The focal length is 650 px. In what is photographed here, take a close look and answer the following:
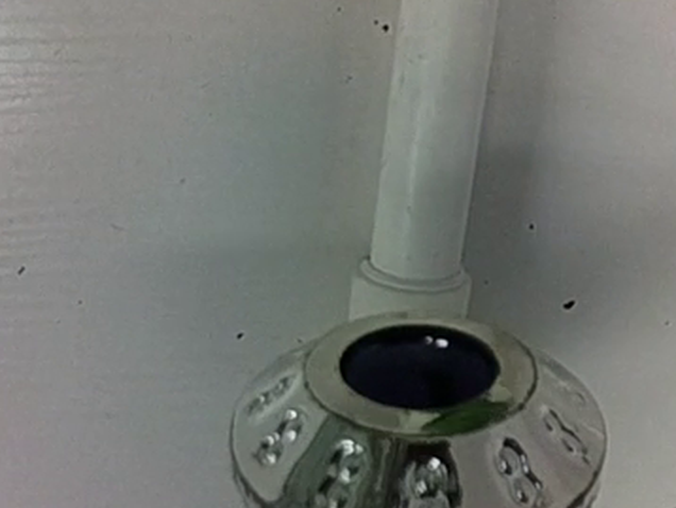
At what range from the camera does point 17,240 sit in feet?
0.530

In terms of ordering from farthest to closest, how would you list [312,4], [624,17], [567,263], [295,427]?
[567,263], [624,17], [312,4], [295,427]

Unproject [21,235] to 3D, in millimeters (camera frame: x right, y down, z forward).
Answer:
(-85, -6, 162)

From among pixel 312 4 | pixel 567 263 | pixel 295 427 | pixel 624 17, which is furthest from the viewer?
pixel 567 263

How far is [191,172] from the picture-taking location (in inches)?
6.76

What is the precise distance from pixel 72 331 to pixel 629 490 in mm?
265

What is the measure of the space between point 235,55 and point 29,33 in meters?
0.054

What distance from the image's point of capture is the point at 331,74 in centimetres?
17.4

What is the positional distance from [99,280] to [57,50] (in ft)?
0.206

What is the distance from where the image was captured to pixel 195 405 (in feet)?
0.639

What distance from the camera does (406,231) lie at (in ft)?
0.561

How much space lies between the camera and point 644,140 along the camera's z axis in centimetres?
21.6

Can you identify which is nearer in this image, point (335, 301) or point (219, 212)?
point (219, 212)

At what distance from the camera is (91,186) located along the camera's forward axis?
16.4 centimetres

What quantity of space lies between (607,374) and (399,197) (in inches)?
5.52

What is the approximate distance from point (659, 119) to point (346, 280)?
130 mm

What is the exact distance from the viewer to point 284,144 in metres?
0.177

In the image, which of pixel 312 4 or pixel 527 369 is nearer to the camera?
pixel 527 369

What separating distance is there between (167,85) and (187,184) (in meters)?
0.027

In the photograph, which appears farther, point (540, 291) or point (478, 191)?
point (540, 291)

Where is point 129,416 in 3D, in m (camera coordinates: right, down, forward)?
(-0.065, 0.049, 0.189)

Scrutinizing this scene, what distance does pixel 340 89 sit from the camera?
6.95 inches

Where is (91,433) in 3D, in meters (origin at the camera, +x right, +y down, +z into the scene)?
(-0.077, 0.054, 0.186)
